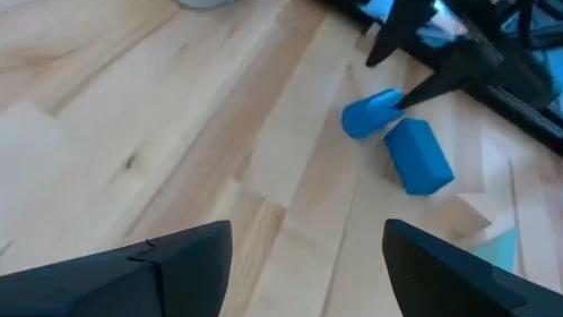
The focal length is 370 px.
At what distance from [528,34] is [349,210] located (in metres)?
0.17

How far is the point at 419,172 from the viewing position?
1.001 ft

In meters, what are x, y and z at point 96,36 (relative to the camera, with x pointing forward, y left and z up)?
(0.264, 0.134, 0.088)

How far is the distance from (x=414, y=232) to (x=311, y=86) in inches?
10.21

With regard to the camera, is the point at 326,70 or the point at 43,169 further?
the point at 326,70

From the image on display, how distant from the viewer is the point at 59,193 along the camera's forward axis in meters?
0.19

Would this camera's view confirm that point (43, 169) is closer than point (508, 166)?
Yes

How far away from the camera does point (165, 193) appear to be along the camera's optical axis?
0.721ft

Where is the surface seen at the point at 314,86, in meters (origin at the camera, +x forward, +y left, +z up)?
(0.341, -0.030, 0.066)

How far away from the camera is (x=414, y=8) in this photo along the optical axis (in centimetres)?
31.1

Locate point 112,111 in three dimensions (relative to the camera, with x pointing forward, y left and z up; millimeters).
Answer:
(236, 110, 30)

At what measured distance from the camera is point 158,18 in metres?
0.30

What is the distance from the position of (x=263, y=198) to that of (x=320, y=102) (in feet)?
0.40

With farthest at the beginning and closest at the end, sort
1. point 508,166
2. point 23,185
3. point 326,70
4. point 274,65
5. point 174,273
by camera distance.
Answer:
point 508,166, point 326,70, point 274,65, point 23,185, point 174,273

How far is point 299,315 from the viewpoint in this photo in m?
0.21

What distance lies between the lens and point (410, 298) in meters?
0.09

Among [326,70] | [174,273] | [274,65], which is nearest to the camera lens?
[174,273]

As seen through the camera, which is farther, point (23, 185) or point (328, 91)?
point (328, 91)

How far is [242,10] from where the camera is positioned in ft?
1.17

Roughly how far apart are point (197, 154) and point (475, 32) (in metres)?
0.22

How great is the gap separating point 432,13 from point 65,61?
291 mm

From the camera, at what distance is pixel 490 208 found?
0.989 feet
